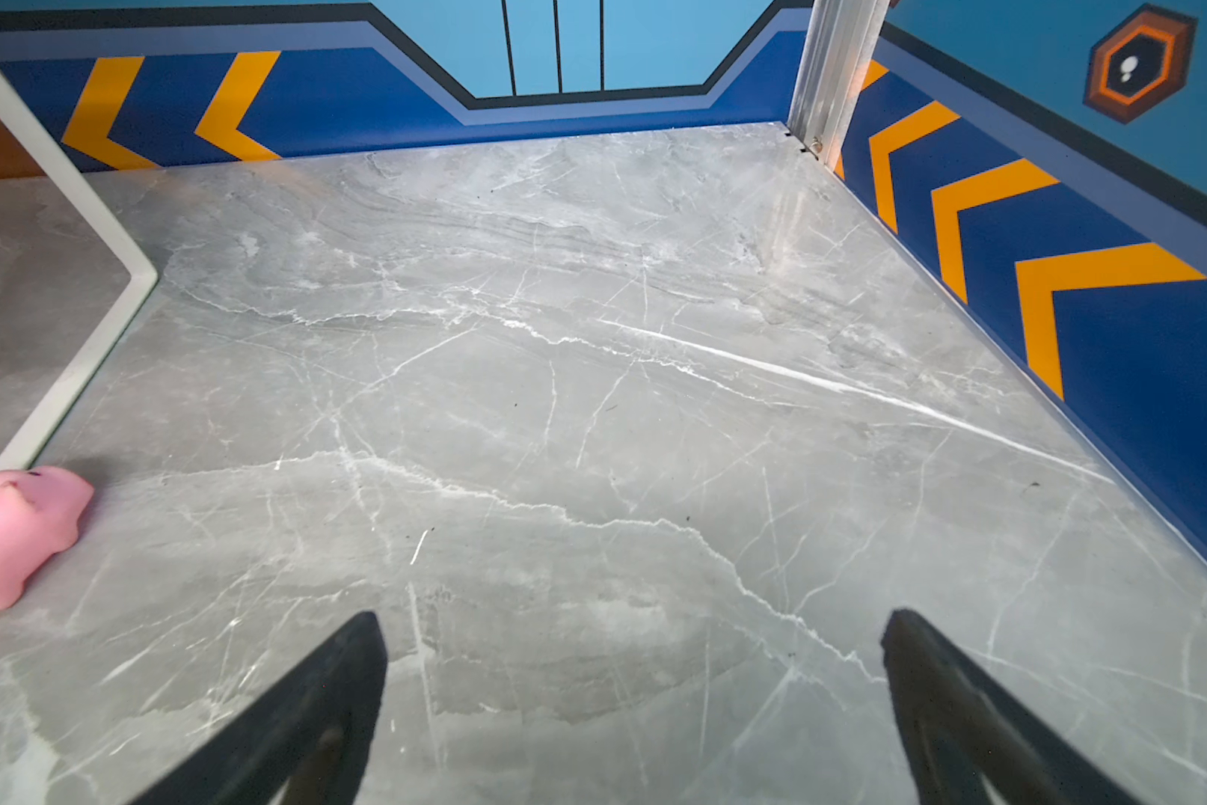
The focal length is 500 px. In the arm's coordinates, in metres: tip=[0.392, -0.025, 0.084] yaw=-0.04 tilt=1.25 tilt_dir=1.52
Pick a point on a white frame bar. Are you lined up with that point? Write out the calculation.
White frame bar: pixel (90, 205)
Spot straight below the gripper: (620, 724)
Offset right in the image ~ -0.255 m
Offset up in the image ~ 0.185 m
Image right, in the arm's axes = (cos(yaw), sin(yaw)) = (cos(-0.04), sin(-0.04)) = (0.999, -0.040)
Image up, in the arm's axes = (-sin(yaw), cos(yaw)) = (0.040, 0.999)
Move = offset right * image right + offset up * image up = -0.255 * (0.999, -0.040) + 0.185 * (0.040, 0.999) = (-0.247, 0.195) m
New position = tip + move = (0.392, -0.025) + (-0.247, 0.195) = (0.145, 0.170) m
Distance to move = sqrt((-0.247)**2 + 0.195**2) = 0.315 m
Lined up (within 0.02 m)? 0.315 >= 0.02, so no
